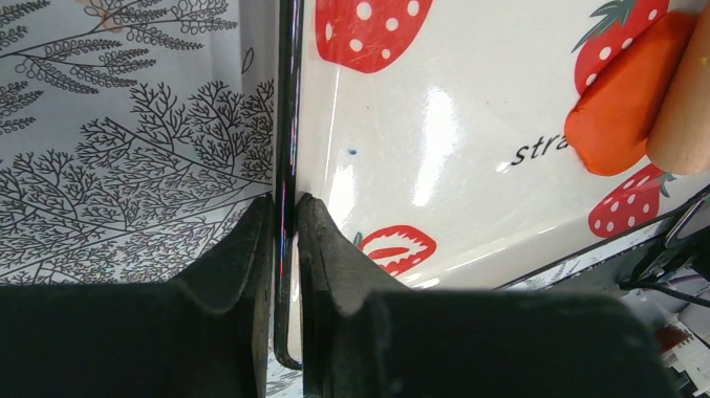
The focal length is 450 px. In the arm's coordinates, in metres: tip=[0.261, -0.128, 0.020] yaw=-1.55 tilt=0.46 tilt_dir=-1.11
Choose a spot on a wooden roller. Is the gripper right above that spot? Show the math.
Wooden roller: at (697, 119)
Going straight down, the gripper lands at: (279, 189)
Offset right in the picture ≈ 0.196 m
Offset up in the picture ≈ -0.008 m (measured parallel to the ground, though from here the point appears above the landing spot)
Picture right, in the arm's axes = (cos(yaw), sin(yaw)) = (cos(-1.55), sin(-1.55)) = (0.021, -1.000)
Picture up, in the arm's axes = (-sin(yaw), cos(yaw)) = (1.000, 0.021)
Move = offset right · picture right + offset up · picture up = 0.196 · (0.021, -1.000) + (-0.008) · (1.000, 0.021) = (-0.004, -0.196) m
Goal = tip + move = (0.261, -0.128) + (-0.004, -0.196) = (0.257, -0.324) m
Distance to move = √((-0.004)² + (-0.196)²) = 0.196 m
Lined up (within 0.02 m)? 0.196 ≥ 0.02, so no
